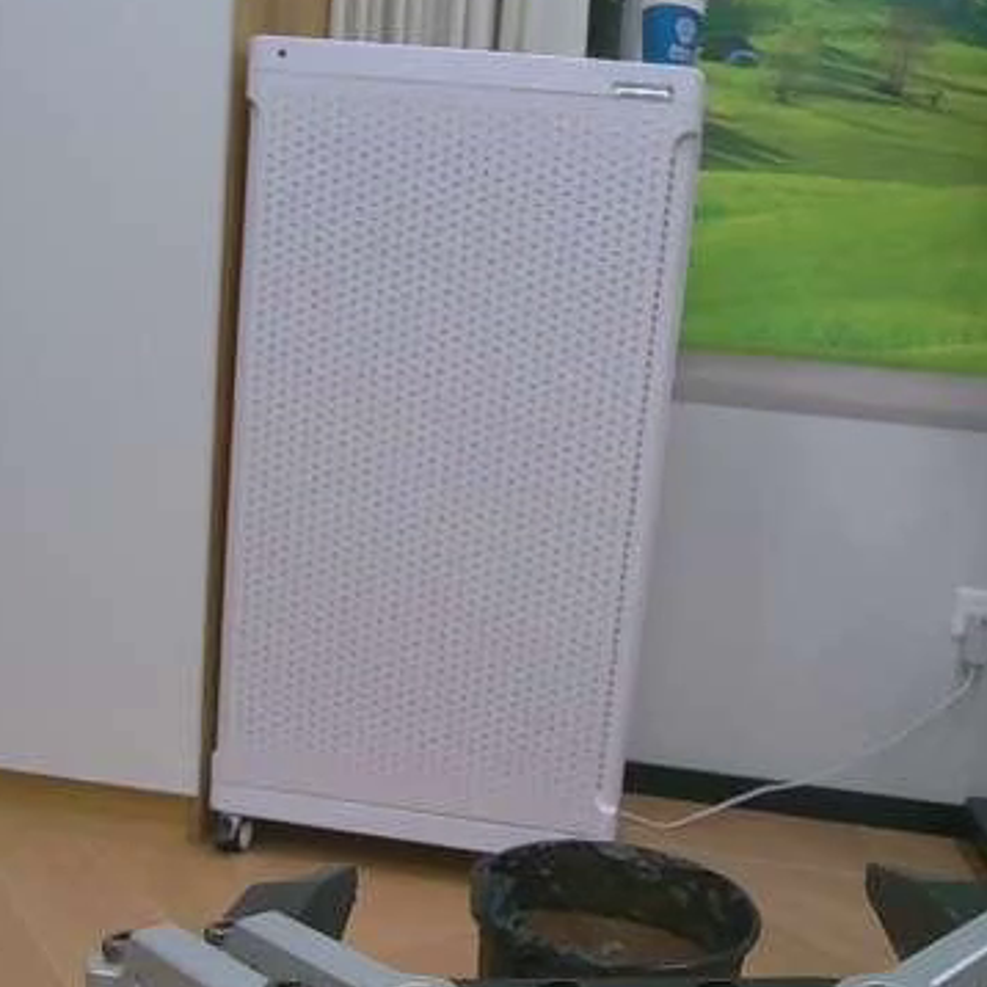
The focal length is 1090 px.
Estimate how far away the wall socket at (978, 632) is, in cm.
182.6
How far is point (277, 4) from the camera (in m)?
1.44
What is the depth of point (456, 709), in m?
1.44
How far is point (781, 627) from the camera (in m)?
1.87
